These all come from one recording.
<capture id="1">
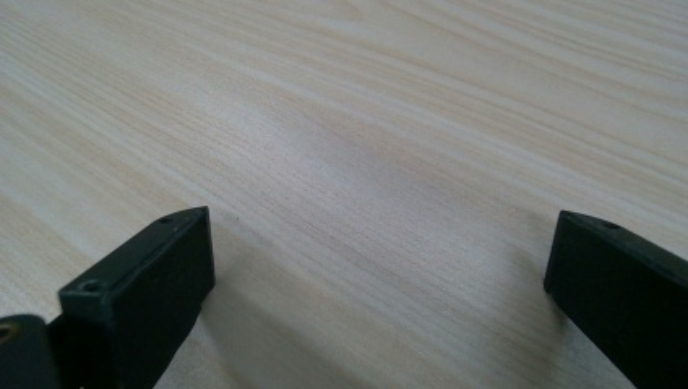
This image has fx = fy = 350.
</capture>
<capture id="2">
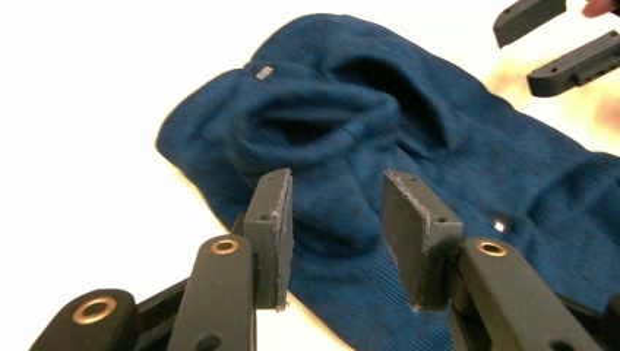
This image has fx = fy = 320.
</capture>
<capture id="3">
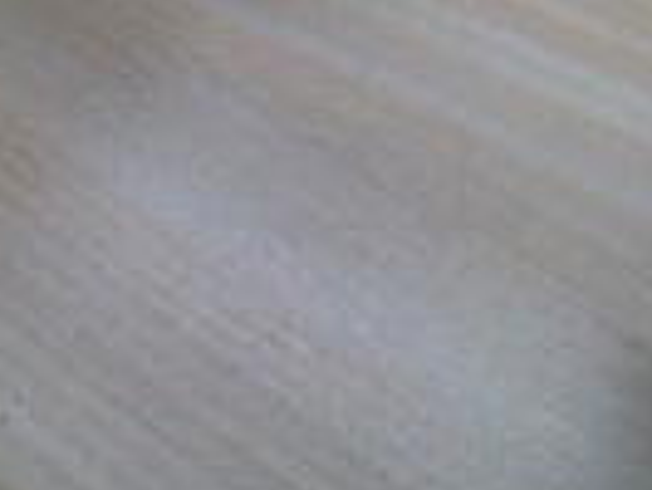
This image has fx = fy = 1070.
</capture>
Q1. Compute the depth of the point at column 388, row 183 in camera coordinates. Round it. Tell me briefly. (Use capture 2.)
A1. Close to 0.10 m.

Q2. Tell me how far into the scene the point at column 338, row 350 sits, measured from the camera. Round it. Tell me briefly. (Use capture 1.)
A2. Approximately 0.09 m.

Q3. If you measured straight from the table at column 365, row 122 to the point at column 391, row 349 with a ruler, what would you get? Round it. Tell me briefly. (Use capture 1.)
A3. Close to 0.07 m.

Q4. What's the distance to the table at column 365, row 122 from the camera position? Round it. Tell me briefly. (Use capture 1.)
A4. Its depth is about 0.12 m.

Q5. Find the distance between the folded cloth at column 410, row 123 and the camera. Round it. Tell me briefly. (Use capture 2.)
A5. Somewhere near 0.21 m.

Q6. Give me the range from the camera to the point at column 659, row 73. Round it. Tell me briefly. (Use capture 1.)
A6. Around 0.13 m.

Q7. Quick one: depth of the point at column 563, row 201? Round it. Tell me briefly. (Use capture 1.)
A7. About 0.11 m from the camera.

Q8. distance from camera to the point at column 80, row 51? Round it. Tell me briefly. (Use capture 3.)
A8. The camera is 0.12 m from the point at column 80, row 51.

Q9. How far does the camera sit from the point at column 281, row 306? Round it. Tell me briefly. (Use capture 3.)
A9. About 0.11 m.

